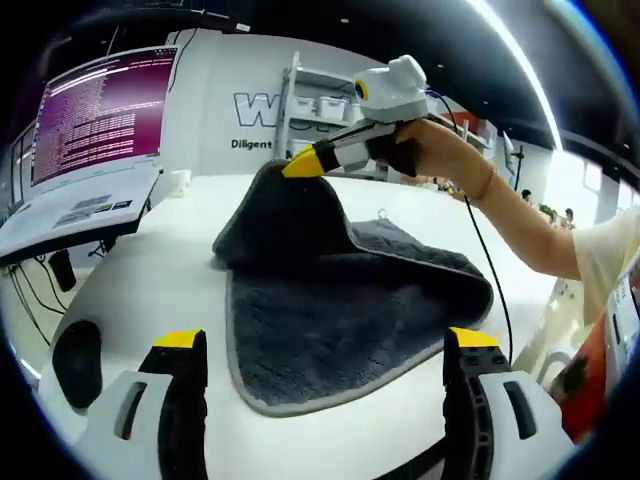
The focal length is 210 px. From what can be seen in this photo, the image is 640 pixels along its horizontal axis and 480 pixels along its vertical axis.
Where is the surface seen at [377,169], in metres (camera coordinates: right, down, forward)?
(0.732, -0.968, 2.750)

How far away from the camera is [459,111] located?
325.6 centimetres

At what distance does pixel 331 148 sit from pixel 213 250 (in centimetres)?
21.0

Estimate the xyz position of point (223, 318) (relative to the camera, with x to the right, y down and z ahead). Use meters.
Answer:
(-0.102, 0.080, 0.187)

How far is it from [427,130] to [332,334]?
9.19 inches

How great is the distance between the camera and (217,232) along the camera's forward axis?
0.363 metres

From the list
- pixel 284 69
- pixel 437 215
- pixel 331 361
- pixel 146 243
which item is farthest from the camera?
pixel 284 69

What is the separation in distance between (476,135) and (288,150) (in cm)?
432.3

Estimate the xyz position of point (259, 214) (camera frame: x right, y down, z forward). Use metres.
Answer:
(-0.080, -0.031, 0.252)

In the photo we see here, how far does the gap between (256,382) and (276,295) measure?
0.110 metres

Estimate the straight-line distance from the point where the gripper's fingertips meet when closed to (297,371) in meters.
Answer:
0.060

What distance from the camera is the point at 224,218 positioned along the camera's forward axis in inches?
17.02

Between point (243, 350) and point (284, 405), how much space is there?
61 millimetres

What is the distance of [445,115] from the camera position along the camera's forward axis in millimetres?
3238

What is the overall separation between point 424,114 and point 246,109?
2704 mm

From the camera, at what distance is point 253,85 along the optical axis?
2045mm

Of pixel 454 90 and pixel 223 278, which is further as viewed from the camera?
pixel 454 90

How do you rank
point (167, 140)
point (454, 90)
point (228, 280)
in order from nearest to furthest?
point (228, 280) → point (167, 140) → point (454, 90)

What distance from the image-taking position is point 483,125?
3.370 m

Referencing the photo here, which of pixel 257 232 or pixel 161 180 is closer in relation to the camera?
pixel 257 232

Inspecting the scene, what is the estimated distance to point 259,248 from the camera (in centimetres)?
27.0

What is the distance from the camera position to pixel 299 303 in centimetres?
22.2

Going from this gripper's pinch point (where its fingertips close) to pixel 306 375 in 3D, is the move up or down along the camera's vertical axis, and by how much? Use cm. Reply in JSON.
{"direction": "down", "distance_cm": 5.6}

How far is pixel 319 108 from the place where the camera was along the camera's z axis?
6.604 feet

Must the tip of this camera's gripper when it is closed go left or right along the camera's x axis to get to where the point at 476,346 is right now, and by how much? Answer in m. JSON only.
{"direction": "right", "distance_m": 0.074}

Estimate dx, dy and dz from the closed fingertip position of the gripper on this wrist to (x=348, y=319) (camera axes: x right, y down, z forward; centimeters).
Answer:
(2.7, 3.2, 8.2)

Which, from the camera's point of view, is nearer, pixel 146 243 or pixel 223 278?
pixel 223 278
